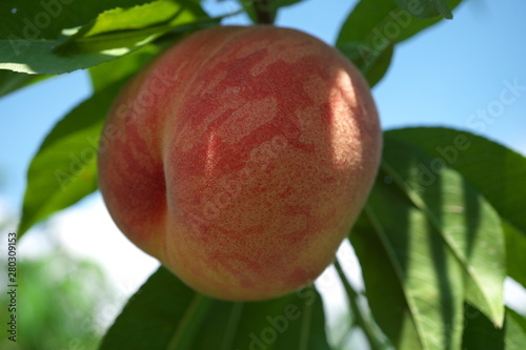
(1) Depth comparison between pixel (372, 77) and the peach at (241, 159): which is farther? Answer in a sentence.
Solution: The farther one is pixel (372, 77).
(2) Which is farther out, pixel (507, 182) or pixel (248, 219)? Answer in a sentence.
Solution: It would be pixel (507, 182).
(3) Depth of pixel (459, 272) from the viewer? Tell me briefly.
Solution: 276 millimeters from the camera.
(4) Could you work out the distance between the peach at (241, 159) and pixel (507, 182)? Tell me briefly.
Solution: 110 millimeters or so.
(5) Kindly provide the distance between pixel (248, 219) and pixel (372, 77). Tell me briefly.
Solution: Roughly 99 millimeters.
